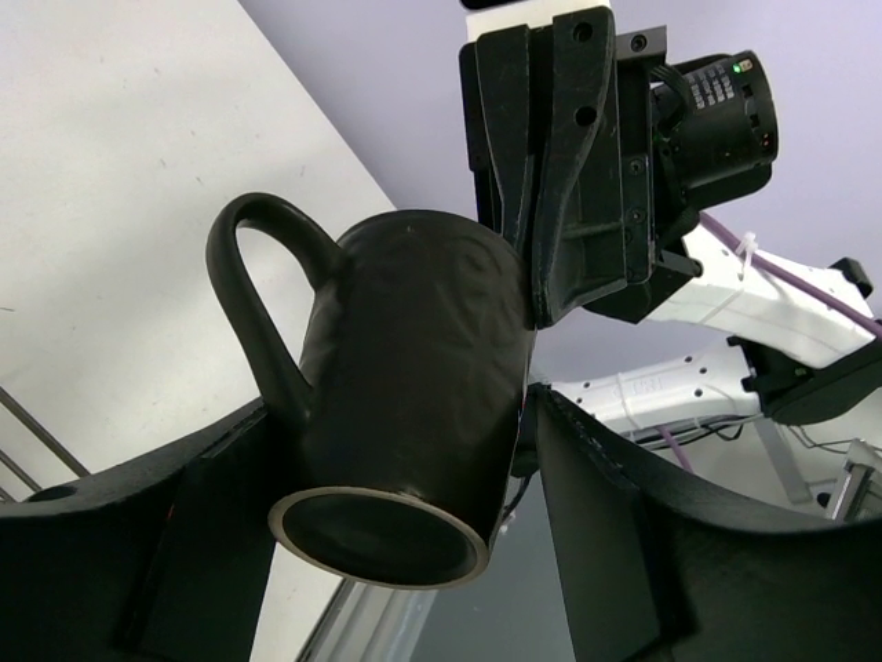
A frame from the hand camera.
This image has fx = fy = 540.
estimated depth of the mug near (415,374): 118 mm.
